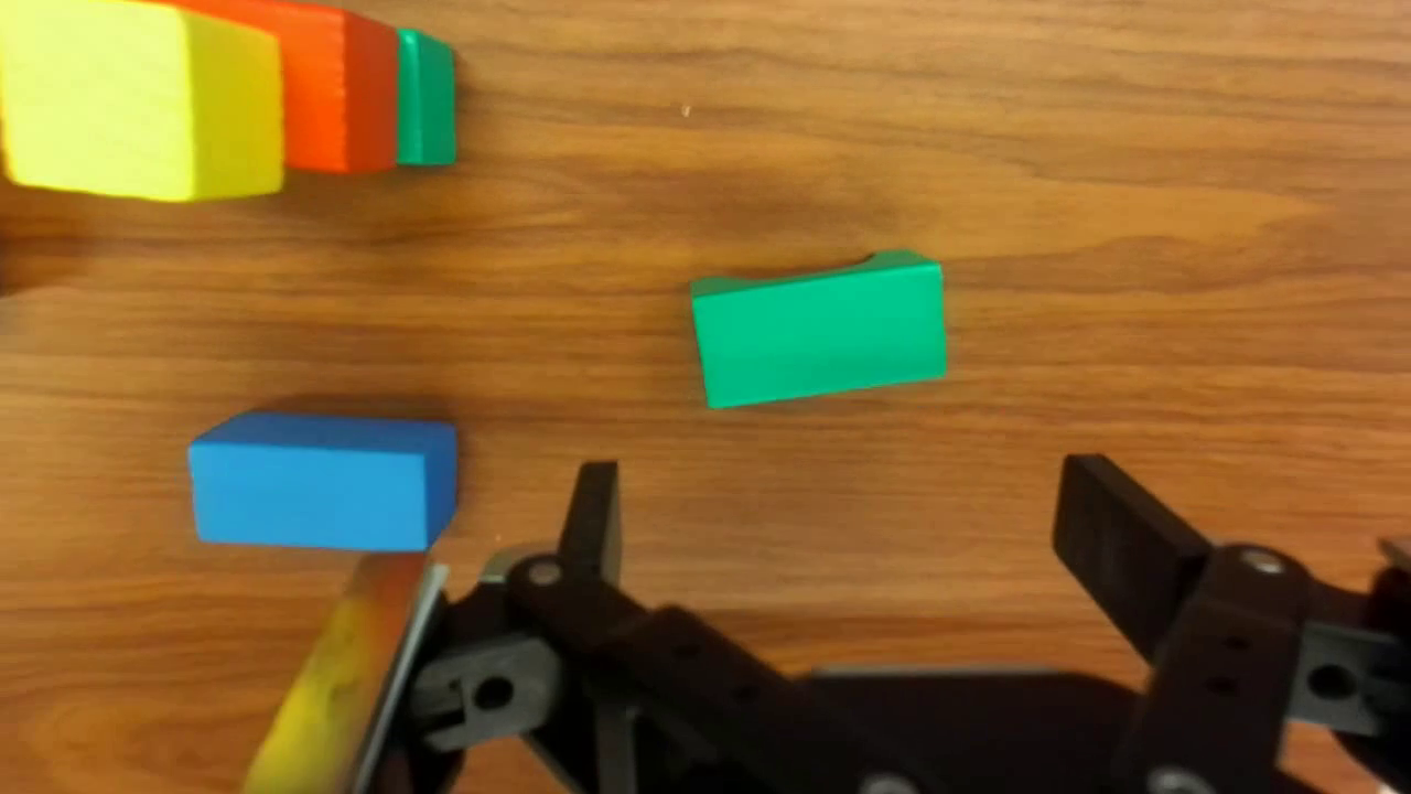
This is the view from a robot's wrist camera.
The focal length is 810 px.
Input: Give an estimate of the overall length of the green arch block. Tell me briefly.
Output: 6.1 cm, roughly.
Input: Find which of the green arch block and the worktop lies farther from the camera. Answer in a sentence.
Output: My answer is the worktop.
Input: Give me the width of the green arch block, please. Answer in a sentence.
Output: I'd say 3.0 cm.
